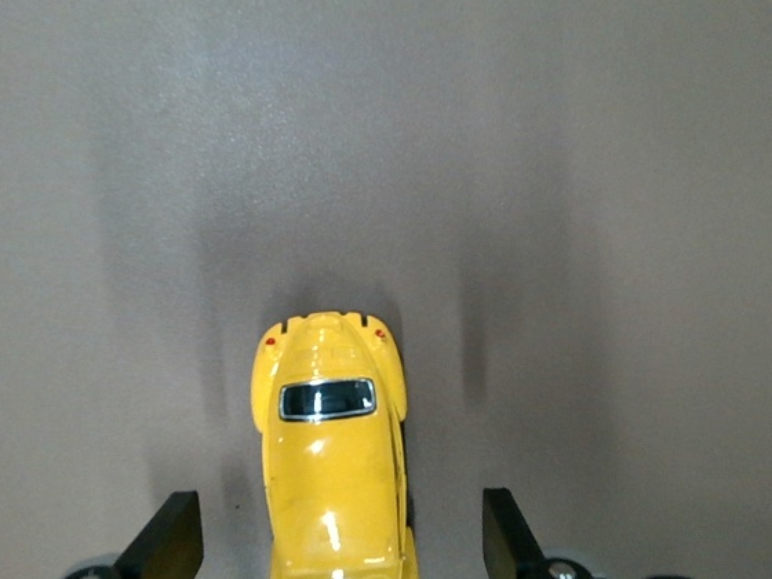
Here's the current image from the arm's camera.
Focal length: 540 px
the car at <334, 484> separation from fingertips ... 20 millimetres.
